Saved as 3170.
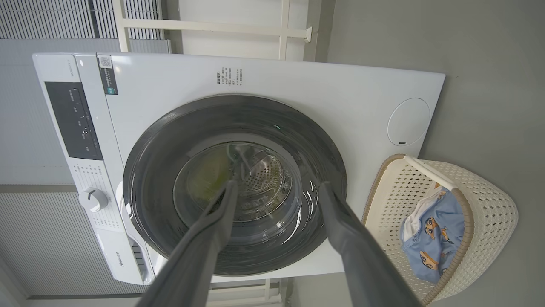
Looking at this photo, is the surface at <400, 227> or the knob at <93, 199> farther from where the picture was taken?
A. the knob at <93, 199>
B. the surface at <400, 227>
B
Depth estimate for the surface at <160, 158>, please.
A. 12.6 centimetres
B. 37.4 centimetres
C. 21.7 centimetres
B
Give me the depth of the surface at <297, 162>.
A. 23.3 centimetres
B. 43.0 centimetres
B
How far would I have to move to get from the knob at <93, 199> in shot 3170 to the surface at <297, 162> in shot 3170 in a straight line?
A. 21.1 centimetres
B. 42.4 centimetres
B
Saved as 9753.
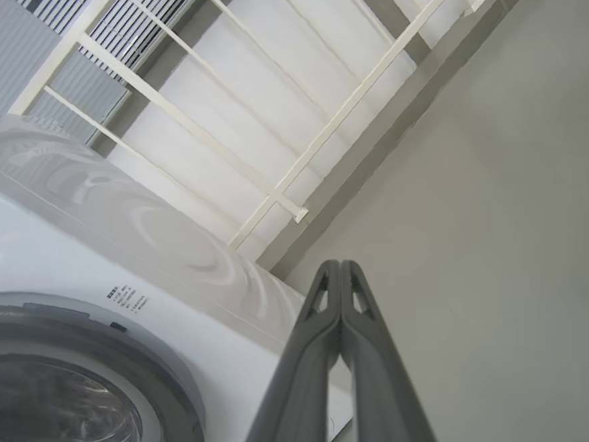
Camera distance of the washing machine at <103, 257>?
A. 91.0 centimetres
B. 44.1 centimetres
B
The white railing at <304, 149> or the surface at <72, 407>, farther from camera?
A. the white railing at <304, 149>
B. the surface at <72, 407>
A
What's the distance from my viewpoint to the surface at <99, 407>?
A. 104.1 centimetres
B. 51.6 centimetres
B
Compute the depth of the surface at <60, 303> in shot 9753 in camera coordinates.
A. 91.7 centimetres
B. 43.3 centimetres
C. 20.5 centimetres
B
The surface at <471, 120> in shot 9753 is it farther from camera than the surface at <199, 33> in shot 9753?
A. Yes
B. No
B
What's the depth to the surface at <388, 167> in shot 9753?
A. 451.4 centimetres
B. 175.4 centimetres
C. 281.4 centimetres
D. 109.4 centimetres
D
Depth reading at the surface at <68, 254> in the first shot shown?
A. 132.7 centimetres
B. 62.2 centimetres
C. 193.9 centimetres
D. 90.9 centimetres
A
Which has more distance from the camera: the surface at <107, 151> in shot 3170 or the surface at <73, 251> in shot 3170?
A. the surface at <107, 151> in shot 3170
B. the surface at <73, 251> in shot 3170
B
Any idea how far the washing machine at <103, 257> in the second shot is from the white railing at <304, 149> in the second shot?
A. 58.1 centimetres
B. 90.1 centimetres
B
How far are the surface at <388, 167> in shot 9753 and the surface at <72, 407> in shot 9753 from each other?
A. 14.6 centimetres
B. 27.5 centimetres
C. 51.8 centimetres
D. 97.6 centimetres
D
